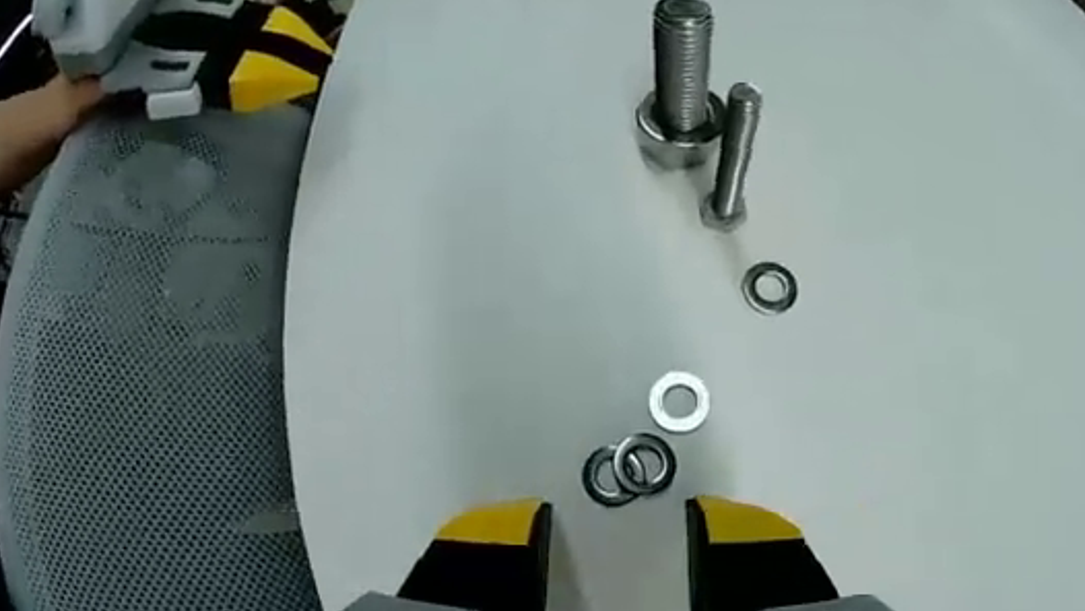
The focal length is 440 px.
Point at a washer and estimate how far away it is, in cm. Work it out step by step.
Position in the image: (677, 380)
Endpoints: (679, 372), (679, 432)
Apparent span = 432 − 372 = 60 px
True span ≈ 1.9 cm
Distance = focal length × true span / apparent span = 440 × 1.9 / 60 = 13.9 cm
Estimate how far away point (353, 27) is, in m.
0.284
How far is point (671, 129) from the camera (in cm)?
15.4
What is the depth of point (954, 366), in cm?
12.3
